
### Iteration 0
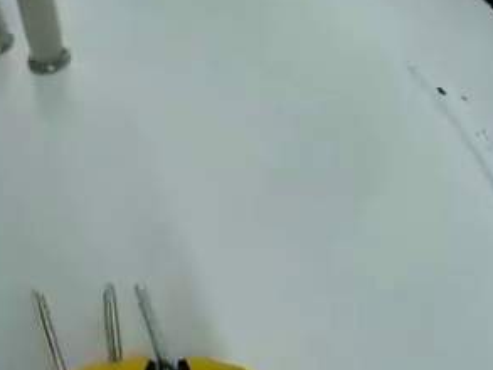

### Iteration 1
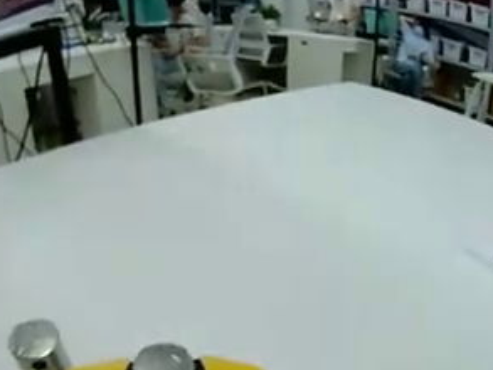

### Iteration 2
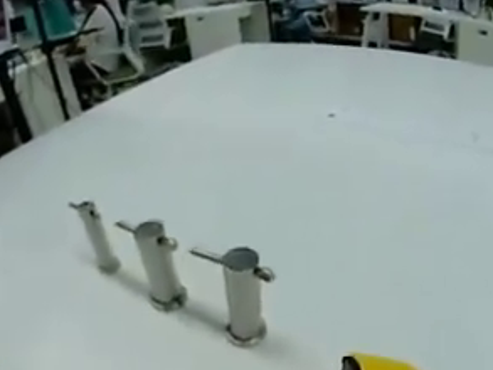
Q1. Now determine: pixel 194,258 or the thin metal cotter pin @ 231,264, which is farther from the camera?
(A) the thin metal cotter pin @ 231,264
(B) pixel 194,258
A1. B

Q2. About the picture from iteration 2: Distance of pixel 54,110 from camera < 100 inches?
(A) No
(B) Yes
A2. B

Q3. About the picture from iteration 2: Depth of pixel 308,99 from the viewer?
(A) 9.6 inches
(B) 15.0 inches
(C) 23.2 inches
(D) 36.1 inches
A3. C

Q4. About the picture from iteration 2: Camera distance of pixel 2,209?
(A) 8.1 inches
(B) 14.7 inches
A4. B

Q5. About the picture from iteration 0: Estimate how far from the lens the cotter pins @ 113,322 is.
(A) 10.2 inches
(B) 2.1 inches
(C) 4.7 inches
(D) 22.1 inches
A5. C

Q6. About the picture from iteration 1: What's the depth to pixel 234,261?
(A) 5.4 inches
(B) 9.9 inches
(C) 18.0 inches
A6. B

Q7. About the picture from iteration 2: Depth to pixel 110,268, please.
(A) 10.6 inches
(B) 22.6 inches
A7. A

